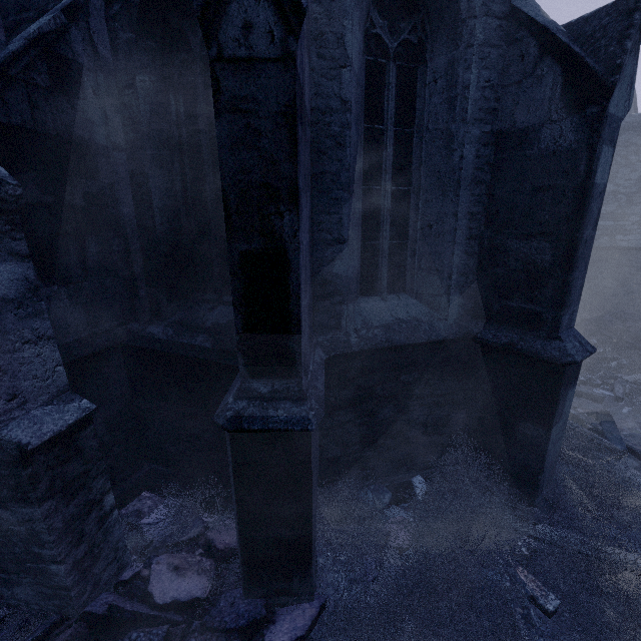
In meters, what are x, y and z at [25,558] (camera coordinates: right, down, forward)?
(-2.52, 2.04, 2.74)

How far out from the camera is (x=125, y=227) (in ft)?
13.7

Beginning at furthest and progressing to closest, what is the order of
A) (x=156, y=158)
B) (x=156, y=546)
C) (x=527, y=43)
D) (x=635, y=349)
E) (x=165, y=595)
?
(x=635, y=349)
(x=156, y=158)
(x=156, y=546)
(x=527, y=43)
(x=165, y=595)

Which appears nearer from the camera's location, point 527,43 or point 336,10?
point 336,10

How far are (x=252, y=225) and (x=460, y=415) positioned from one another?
3.81 metres

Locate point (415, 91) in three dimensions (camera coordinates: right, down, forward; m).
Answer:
(1.11, -2.68, 3.75)

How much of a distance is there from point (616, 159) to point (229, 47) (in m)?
20.6

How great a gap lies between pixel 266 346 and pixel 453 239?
275 centimetres

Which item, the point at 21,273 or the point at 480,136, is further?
the point at 480,136

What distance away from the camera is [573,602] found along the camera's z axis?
297 centimetres

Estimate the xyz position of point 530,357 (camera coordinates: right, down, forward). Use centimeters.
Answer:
(237, 41, 362)

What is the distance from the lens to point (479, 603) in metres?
3.09

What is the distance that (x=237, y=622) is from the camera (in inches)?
107

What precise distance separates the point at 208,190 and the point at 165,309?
174 cm

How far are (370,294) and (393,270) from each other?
455mm

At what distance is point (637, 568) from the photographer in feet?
11.1

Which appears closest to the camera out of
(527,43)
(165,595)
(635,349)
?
(165,595)

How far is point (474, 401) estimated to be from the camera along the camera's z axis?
429 centimetres

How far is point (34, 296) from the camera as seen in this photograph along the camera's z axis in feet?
8.67

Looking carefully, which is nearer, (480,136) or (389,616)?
(389,616)

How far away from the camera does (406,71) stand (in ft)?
12.1

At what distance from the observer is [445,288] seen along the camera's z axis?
4.06 m

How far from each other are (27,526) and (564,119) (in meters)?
6.04
